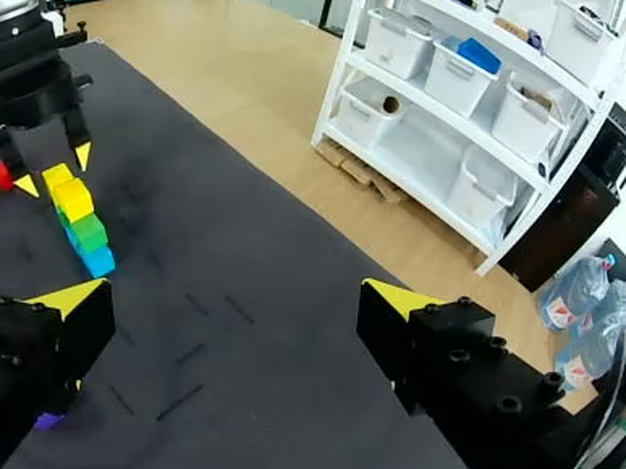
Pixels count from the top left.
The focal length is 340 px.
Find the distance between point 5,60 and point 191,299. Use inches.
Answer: 11.9 in
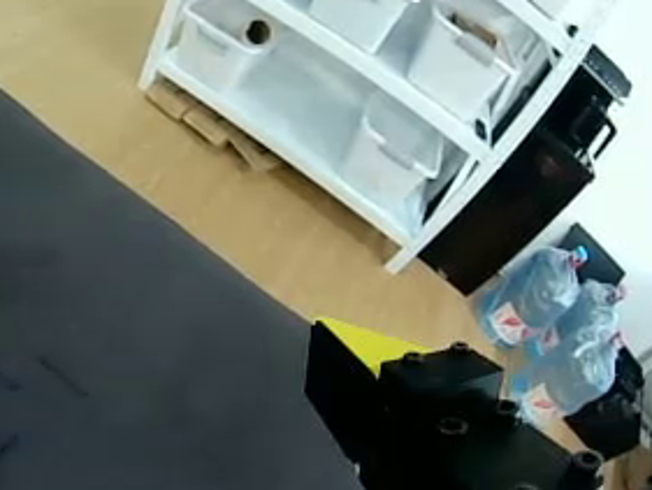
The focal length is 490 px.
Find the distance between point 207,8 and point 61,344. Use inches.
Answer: 56.7 in
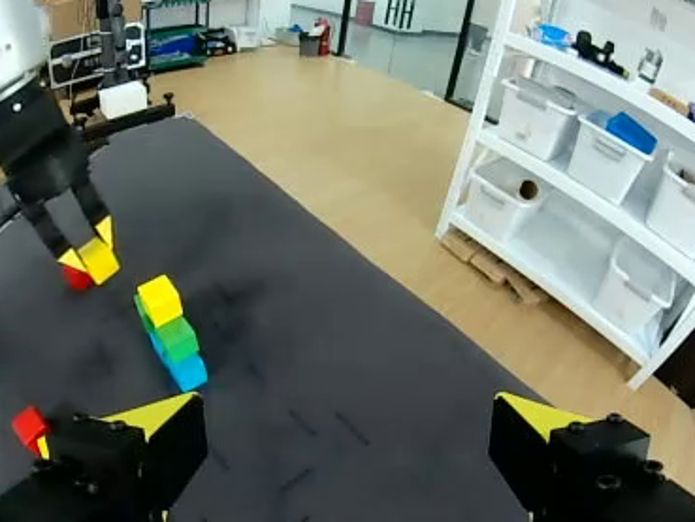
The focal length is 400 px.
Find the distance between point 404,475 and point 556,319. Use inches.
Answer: 57.1 in
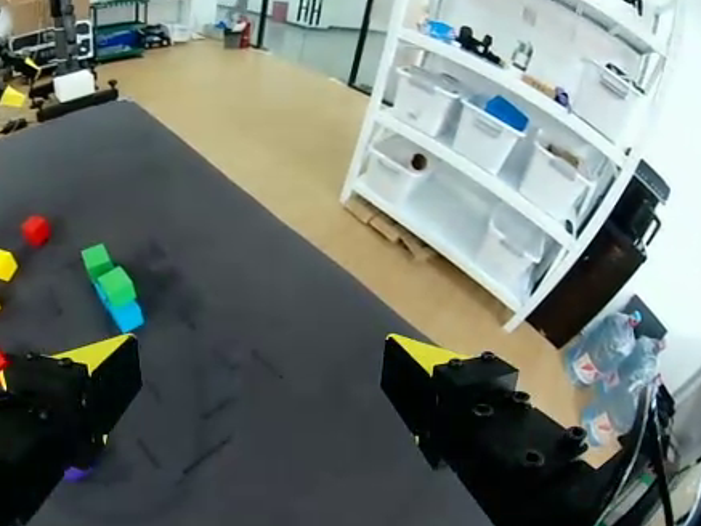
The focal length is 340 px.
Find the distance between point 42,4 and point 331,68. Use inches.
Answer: 121.7 in
